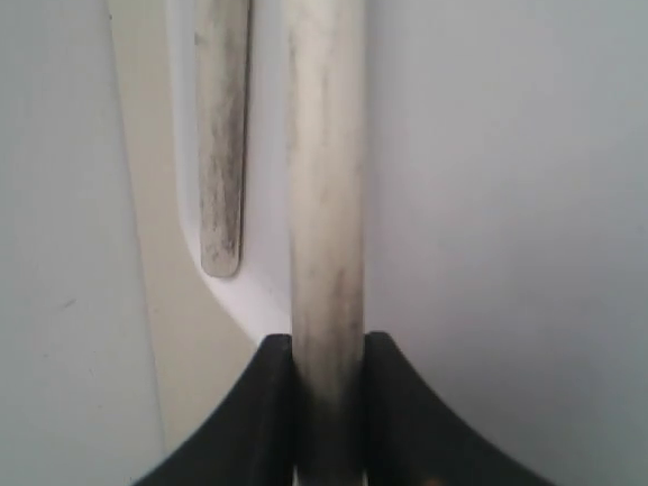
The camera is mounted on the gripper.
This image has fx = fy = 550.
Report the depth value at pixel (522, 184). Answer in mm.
Approximately 119mm.

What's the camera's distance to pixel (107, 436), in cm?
Roughly 43.1cm from the viewpoint.

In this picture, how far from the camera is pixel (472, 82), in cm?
Looks like 11.8cm.

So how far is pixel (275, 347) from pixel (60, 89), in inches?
Close to 7.1in.

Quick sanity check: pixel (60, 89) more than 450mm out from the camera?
no

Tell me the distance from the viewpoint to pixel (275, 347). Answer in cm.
11.0cm from the camera.

